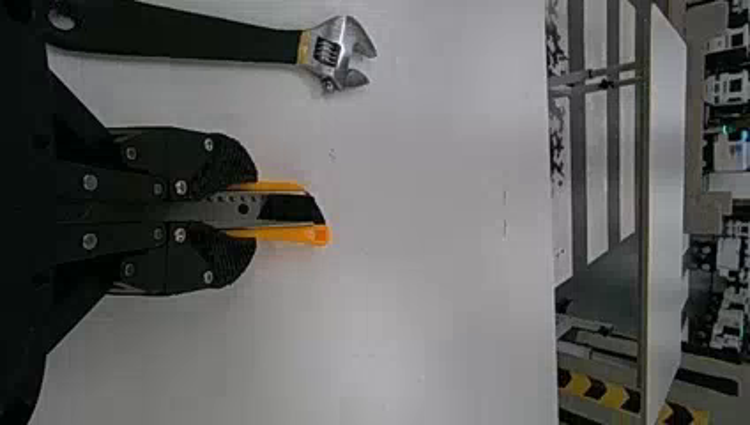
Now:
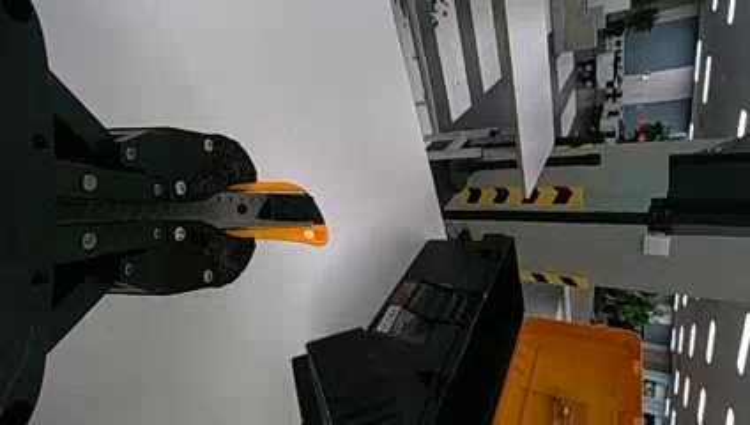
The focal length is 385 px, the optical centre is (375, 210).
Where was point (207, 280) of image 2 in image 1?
on the gripper
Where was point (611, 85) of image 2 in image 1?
[734, 275]
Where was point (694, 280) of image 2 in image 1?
out of view
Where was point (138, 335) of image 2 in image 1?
out of view
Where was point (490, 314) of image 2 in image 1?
out of view
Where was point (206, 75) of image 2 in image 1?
[384, 369]
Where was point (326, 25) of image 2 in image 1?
[496, 290]
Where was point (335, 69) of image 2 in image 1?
[494, 334]
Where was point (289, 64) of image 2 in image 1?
[456, 338]
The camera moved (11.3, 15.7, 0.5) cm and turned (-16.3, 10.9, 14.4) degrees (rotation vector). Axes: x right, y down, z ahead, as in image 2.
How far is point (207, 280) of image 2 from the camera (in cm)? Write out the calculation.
Same point in image 1: it moves with the camera, so can't triangulate
Estimated depth ≈ 16.3 cm
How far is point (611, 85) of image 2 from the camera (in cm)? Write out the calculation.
Same point in image 1: (734, 275)
Lens distortion: small
With the camera's turn undone = (734, 275) rotated by (16.3, -10.9, -14.4) degrees = (614, 92)
Disparity in y = 92 - 85 = 7 px, too small to triangulate
Estimated depth ≈ 942.1 cm
